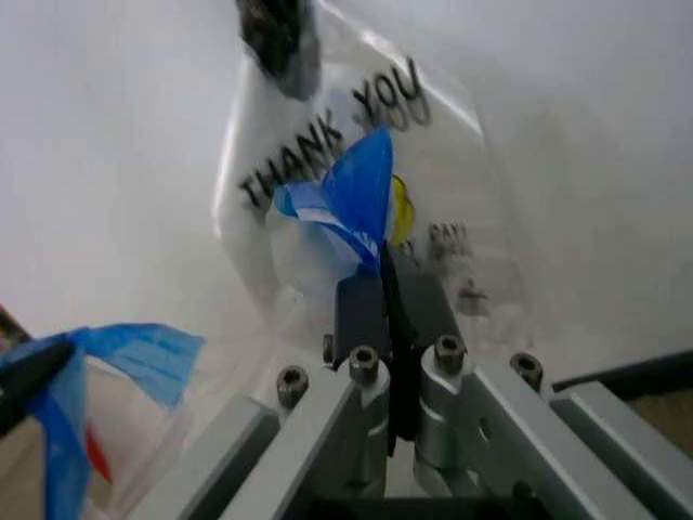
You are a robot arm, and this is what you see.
nearer item, point (x=310, y=125) vs point (x=577, y=365) = Point (x=310, y=125)
nearer the camera, point (x=579, y=371) or point (x=444, y=142) = Point (x=444, y=142)
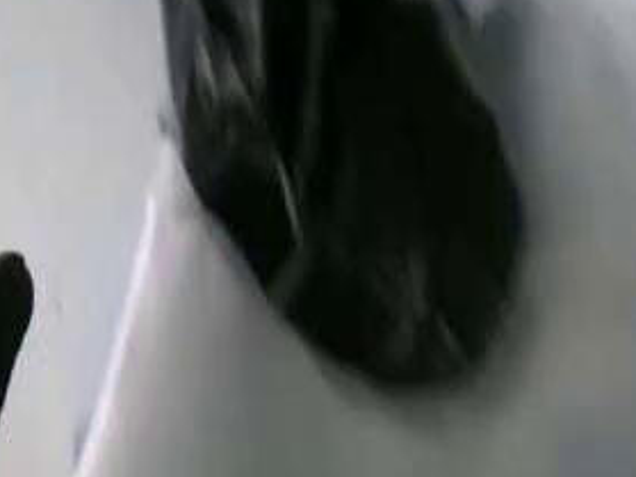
nearer item, point (x=561, y=176) vs point (x=71, y=368) = Point (x=561, y=176)
nearer the camera, point (x=197, y=243) or point (x=559, y=90) = Point (x=559, y=90)
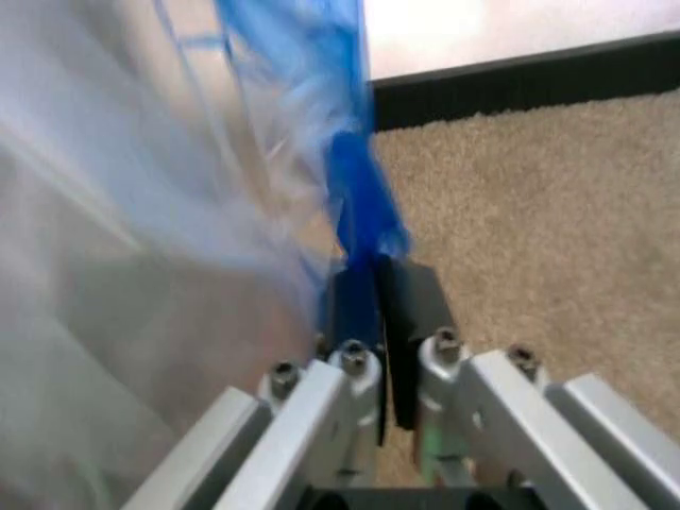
nearer item, point (x=517, y=32) vs point (x=363, y=334) = Point (x=363, y=334)
nearer the camera, point (x=505, y=134) or point (x=621, y=376) = Point (x=621, y=376)
